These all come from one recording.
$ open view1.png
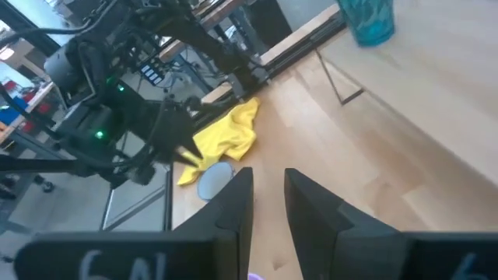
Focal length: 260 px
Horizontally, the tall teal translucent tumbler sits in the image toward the right.
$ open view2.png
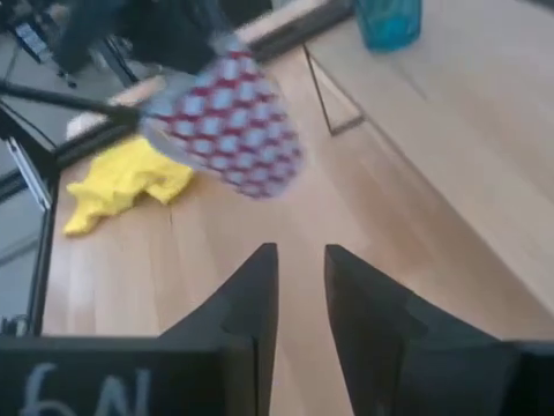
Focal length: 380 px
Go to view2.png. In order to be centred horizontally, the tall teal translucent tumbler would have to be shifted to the left.
